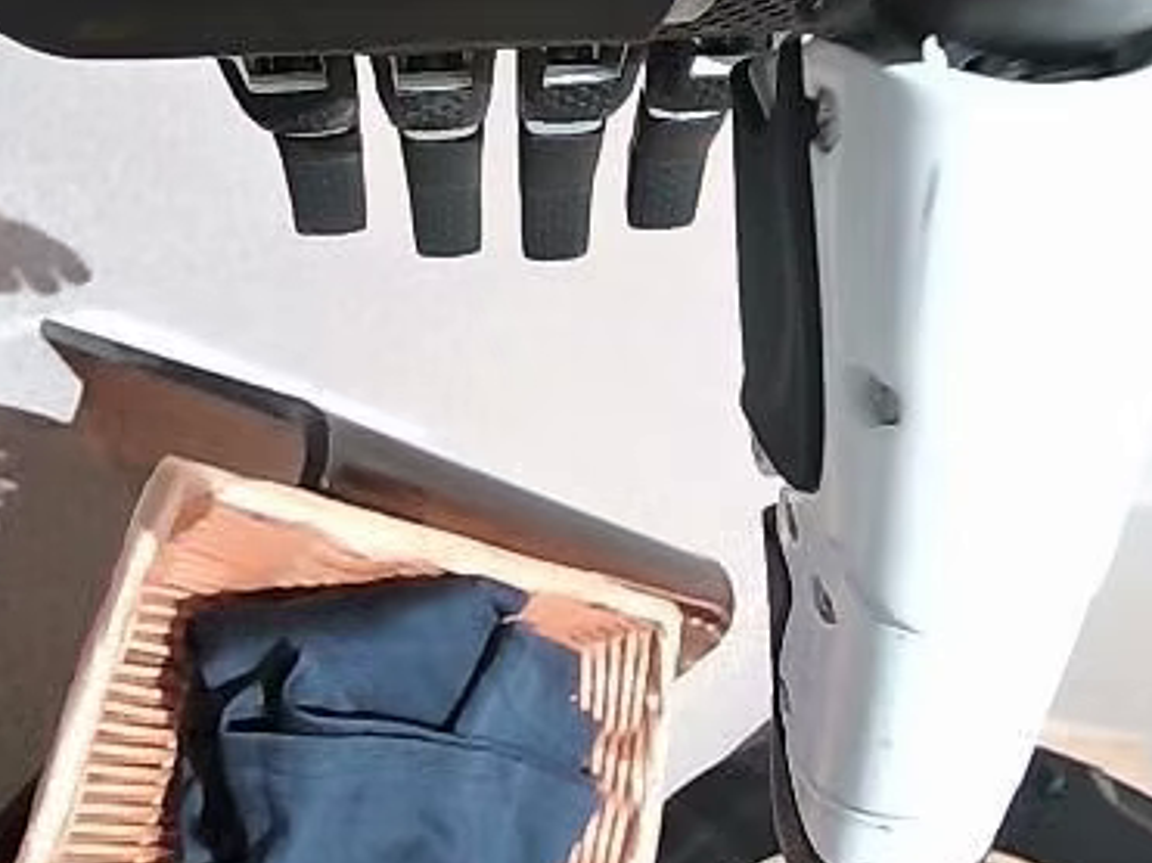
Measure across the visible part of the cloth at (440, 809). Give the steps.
Physical span ≈ 13.9 cm
Edges: (178, 821), (594, 802)
Apparent span = √((594 - 178)² + (821 - 802)²) = 416 px
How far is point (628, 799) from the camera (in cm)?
37.0
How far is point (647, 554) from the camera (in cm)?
40.9
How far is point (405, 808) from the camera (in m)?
0.294
